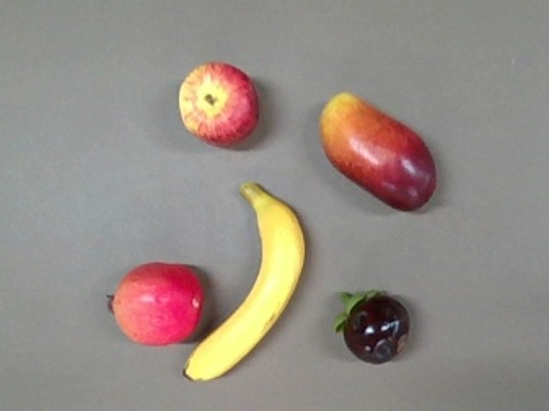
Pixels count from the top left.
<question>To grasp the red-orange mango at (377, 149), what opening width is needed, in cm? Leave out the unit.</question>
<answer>6.3</answer>
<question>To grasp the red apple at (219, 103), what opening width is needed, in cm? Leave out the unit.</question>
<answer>6.8</answer>
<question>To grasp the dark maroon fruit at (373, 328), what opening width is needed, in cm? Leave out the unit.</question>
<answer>6.4</answer>
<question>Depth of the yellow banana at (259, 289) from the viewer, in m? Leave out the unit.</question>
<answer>0.566</answer>
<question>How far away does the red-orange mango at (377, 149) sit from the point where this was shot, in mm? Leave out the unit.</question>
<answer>527</answer>
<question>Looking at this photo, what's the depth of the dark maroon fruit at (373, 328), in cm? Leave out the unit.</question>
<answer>53.7</answer>
